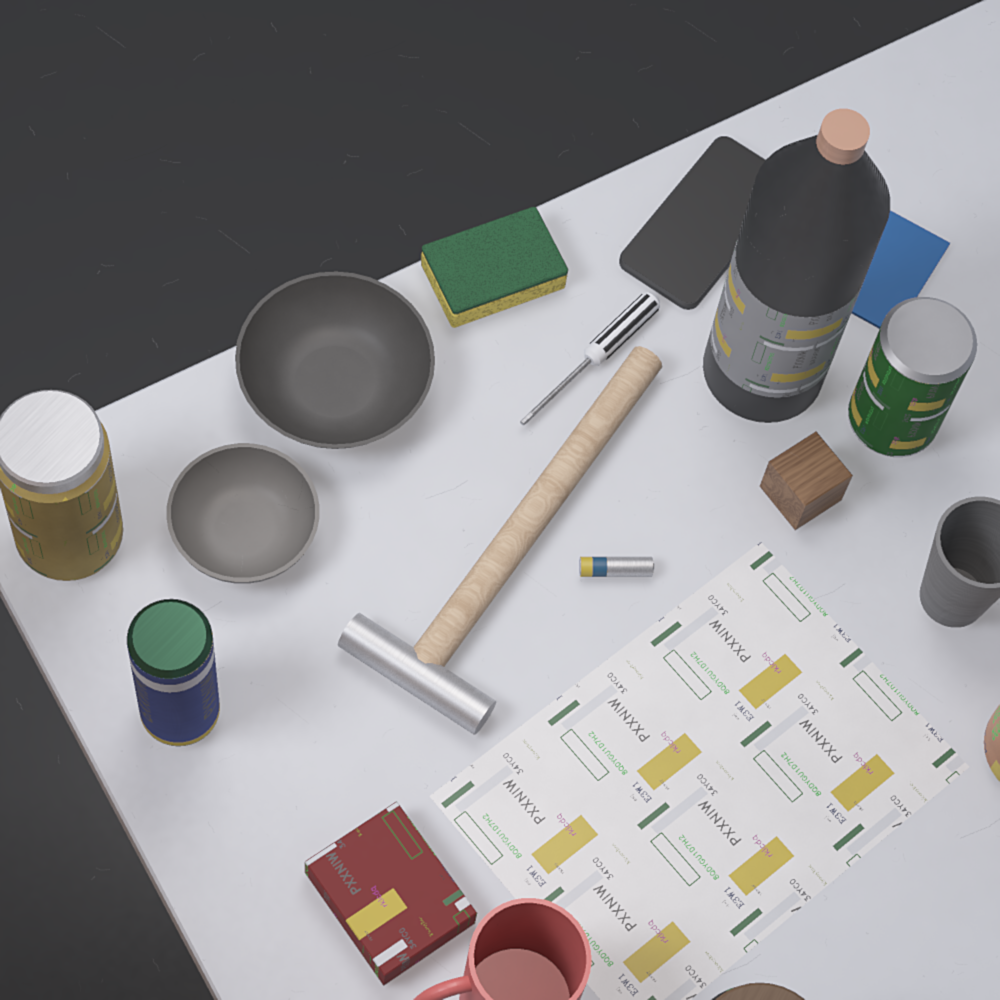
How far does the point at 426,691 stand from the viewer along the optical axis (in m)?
1.668

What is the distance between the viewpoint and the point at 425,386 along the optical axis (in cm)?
174.5

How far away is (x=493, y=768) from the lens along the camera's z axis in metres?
1.671

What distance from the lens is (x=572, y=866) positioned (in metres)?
1.647

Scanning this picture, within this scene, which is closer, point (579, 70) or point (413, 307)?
point (413, 307)

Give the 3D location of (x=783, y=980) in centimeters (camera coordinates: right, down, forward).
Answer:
(18.3, 31.0, 162.4)

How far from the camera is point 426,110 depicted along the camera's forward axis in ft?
8.678

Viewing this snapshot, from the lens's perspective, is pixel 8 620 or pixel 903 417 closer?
pixel 903 417

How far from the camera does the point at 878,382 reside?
171.6 cm

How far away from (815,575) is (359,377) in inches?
13.73

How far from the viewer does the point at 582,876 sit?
1644 millimetres

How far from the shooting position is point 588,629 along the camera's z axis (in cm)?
171.8

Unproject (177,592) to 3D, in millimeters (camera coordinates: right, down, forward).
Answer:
(-219, 63, 1709)

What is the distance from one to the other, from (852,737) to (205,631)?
17.69 inches

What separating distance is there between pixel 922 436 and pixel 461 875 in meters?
0.447

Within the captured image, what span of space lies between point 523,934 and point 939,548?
37.2 centimetres

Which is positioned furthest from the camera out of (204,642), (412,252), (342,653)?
(412,252)
